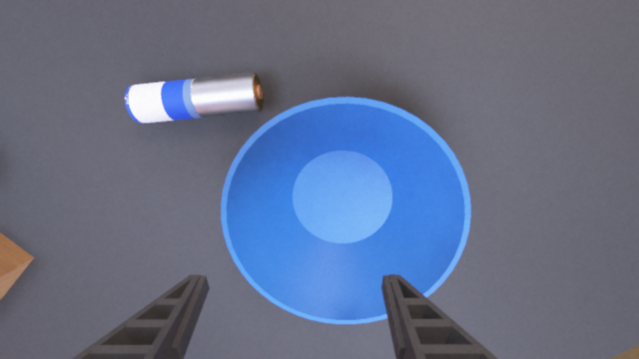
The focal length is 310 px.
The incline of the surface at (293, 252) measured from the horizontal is 48 deg.
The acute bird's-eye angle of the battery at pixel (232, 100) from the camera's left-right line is 6 deg.
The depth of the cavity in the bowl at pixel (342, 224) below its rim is 3.5 centimeters.
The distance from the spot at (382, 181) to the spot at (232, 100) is 9.7 centimeters.
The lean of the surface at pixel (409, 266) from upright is 40 deg.
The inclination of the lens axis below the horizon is 72 deg.
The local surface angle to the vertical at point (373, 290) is 39 deg.
